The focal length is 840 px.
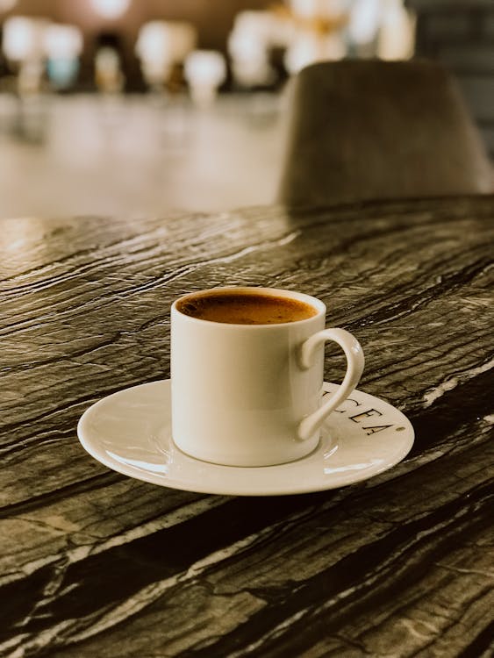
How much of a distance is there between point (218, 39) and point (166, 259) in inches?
213

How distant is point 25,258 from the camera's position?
85 centimetres

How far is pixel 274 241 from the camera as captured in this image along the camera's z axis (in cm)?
95

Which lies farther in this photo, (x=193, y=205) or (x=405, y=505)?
(x=193, y=205)

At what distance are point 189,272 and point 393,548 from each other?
500 millimetres

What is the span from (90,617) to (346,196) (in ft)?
4.48

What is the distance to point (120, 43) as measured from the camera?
18.7 feet

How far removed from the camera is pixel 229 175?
5.12m

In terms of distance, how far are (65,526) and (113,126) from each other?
4756 millimetres

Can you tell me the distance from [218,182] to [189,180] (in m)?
0.17

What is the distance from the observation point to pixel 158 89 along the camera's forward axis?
17.6 ft

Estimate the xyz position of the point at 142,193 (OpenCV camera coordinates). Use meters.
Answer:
(-0.63, -0.82, 5.09)

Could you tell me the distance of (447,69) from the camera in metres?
1.65

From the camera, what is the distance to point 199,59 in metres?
5.54

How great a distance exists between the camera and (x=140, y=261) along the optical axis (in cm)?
86

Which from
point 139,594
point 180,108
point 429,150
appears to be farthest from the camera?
point 180,108

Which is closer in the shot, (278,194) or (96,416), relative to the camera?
(96,416)

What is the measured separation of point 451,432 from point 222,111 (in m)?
4.85

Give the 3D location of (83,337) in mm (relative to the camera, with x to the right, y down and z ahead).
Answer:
(-119, 6, 616)

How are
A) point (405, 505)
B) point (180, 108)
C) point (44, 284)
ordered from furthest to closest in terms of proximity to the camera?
point (180, 108), point (44, 284), point (405, 505)

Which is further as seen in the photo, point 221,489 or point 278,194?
point 278,194

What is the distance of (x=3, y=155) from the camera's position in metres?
4.55

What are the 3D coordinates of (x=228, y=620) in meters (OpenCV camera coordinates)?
(-0.01, 0.10, 0.30)
